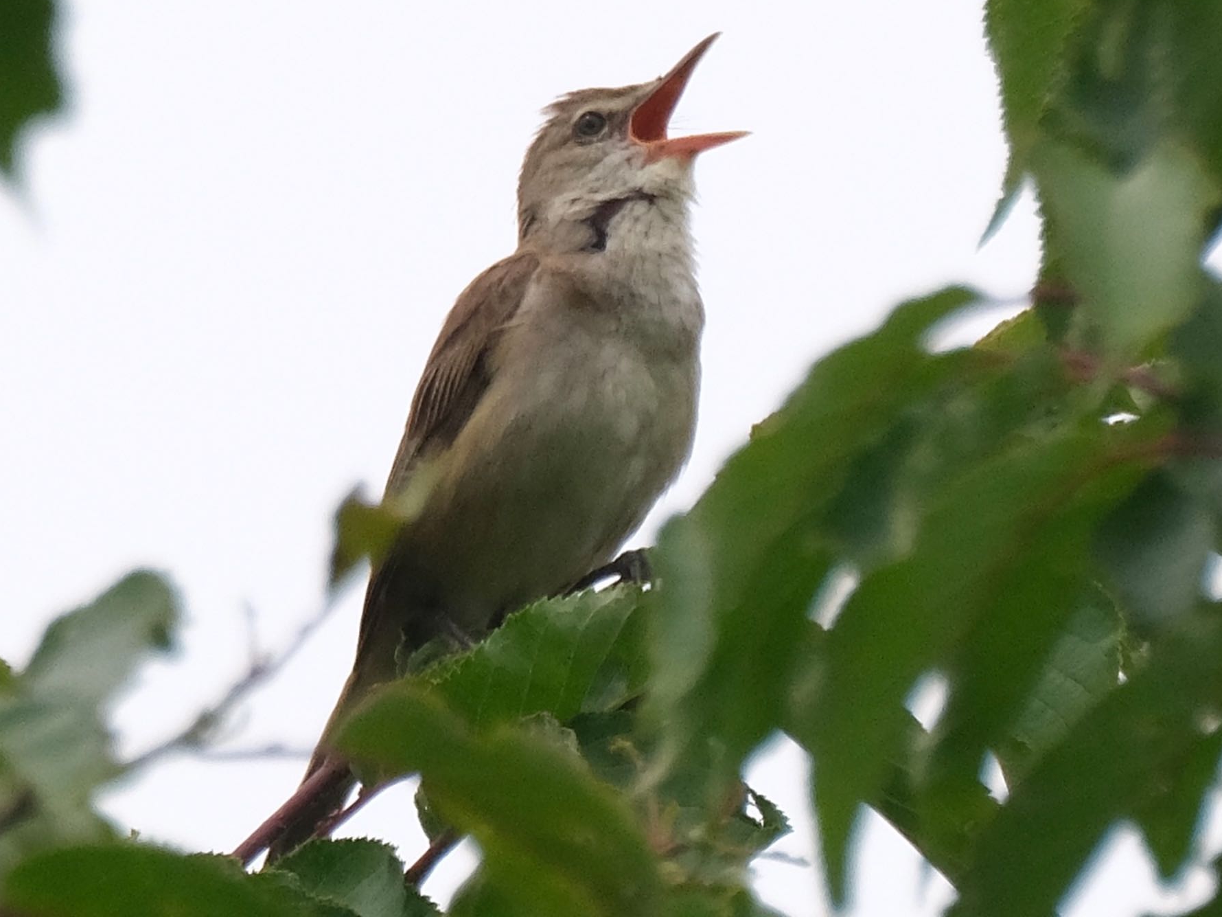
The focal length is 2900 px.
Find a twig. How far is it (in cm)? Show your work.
Location: (233, 695)
Opposite edges: (123, 771), (333, 602)
Span in the image = √((333 - 123)² + (771 - 602)²) = 270 px
Actual span ≈ 5.0 cm
Distance from the camera = focal length × actual span / span in the image = 2900 × 5.0 / 270 = 53.7 cm
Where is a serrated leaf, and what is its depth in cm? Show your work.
Location: (774, 543)
Opposite edges: (669, 750), (909, 303)
Span in the image = √((909 - 669)² + (750 - 303)²) = 507 px
Actual span ≈ 9.8 cm
Distance from the camera = focal length × actual span / span in the image = 2900 × 9.8 / 507 = 56.1 cm
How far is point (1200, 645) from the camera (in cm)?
55.9
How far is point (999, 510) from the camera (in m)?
0.555
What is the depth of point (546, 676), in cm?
71.9
